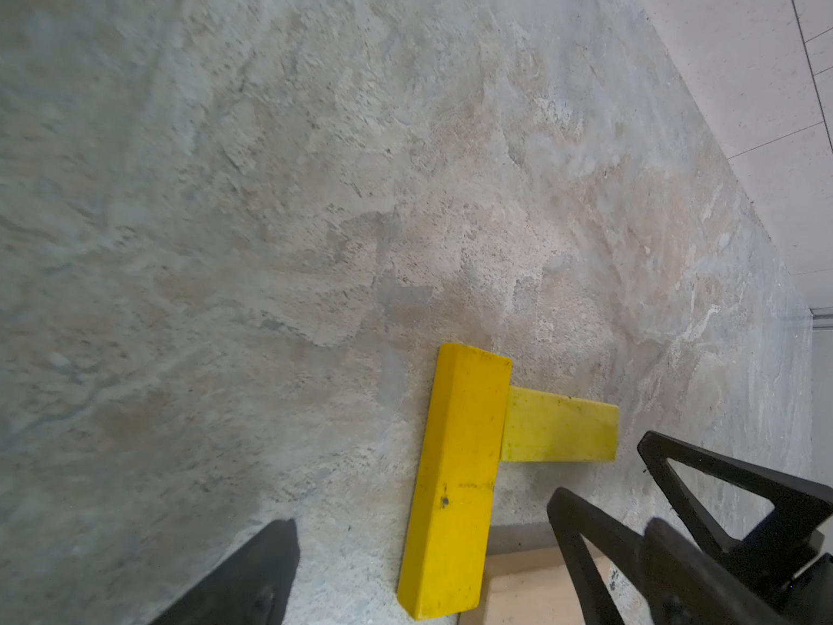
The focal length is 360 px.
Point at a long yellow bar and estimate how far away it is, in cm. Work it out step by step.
Pixel: (451, 508)
Edges: (417, 478), (493, 491)
Apparent size = sqrt((493 - 417)**2 + (491 - 478)**2) = 77 px
True size ~ 3.0 cm
Depth = focal length * true size / apparent size = 360 * 3.0 / 77 = 14.0 cm
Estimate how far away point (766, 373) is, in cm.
43.3
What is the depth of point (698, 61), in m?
0.322
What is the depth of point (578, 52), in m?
0.208
